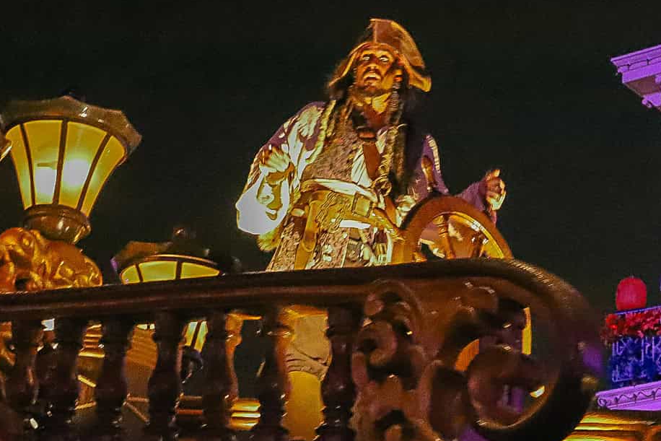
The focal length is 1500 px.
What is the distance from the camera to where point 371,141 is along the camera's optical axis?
691 cm

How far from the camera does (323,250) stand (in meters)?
6.71

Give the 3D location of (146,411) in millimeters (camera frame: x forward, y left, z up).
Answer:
(7084, 859, -889)

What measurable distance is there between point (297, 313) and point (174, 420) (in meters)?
0.55

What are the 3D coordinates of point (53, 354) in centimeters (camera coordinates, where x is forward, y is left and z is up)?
(527, 96, -46)

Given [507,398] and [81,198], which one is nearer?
[507,398]

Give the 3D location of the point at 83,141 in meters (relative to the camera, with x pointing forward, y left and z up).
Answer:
(6.95, 1.14, 0.36)

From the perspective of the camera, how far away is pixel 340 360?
466cm

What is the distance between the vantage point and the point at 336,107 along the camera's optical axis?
23.2ft

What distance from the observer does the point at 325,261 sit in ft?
21.9

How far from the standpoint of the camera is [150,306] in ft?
16.4

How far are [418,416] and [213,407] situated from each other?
0.81 m

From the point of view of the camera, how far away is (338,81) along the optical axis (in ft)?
23.2

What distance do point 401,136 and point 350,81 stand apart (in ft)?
1.20

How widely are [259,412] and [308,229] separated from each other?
1949 millimetres

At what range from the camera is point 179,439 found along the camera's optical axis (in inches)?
195

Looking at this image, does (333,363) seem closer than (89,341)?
Yes

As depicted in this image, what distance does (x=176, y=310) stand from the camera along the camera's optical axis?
498 centimetres

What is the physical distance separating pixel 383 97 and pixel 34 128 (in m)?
1.62

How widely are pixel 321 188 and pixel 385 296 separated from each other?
2284 millimetres
